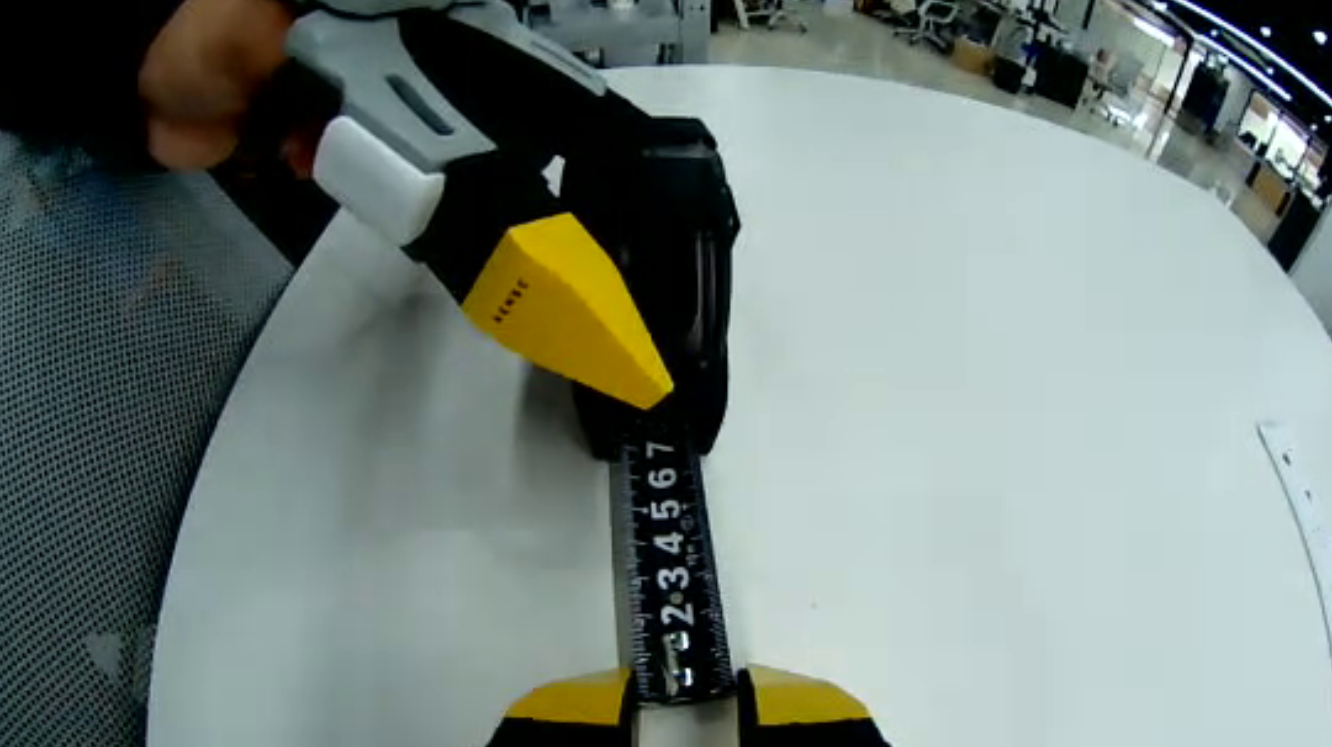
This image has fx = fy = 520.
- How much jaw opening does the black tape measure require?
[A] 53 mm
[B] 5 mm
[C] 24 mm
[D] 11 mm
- [C] 24 mm
